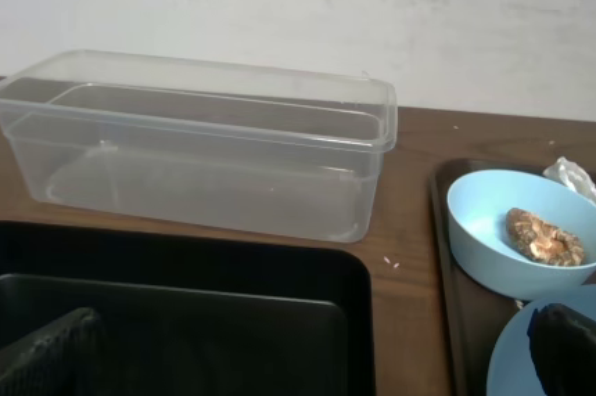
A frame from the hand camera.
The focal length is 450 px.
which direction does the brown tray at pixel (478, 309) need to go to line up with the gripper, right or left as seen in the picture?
left

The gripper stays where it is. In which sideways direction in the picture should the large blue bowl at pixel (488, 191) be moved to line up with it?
left

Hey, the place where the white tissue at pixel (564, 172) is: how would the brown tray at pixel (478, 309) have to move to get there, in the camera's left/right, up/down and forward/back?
right 9.3 cm / up 9.4 cm / forward 6.1 cm

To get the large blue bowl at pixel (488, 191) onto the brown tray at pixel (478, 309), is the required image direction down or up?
down

